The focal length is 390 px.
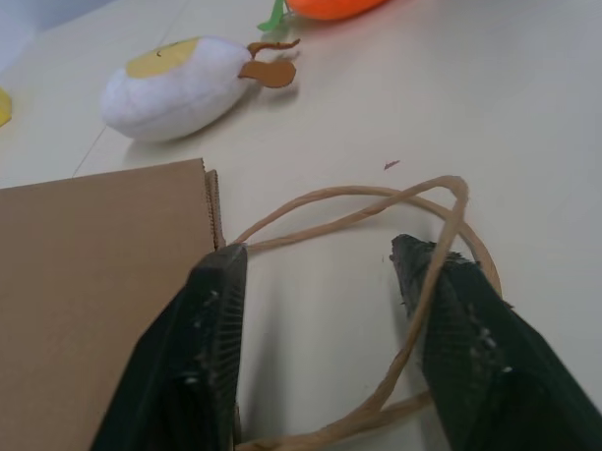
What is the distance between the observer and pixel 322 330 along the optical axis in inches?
5.01

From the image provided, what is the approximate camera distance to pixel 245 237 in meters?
0.16

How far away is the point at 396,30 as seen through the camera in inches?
8.90

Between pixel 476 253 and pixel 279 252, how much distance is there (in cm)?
7.1

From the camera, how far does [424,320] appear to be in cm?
8.6

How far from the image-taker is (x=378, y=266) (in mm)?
134

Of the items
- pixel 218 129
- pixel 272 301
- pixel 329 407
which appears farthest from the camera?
pixel 218 129

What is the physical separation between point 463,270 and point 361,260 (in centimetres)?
6.4

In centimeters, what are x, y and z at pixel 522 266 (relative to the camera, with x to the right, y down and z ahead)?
(6.4, 1.2, 11.3)

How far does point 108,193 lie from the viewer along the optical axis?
18.0 cm

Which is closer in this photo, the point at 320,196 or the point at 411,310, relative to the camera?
the point at 411,310

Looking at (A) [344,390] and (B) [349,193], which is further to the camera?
(B) [349,193]

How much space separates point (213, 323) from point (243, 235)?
0.321ft

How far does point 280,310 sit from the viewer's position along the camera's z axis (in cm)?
13.8

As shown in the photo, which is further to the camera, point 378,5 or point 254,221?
point 378,5

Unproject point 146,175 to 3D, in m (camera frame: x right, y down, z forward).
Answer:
(-0.075, -0.024, 0.187)

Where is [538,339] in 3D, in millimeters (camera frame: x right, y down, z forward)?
(40, 19, 66)

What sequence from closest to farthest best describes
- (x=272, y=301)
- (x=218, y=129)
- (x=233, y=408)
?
(x=233, y=408) < (x=272, y=301) < (x=218, y=129)

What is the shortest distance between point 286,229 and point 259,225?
0.038 feet

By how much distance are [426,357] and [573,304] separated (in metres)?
0.05

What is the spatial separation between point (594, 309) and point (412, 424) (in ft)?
0.18

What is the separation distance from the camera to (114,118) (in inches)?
8.89

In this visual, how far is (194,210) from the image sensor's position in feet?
0.56
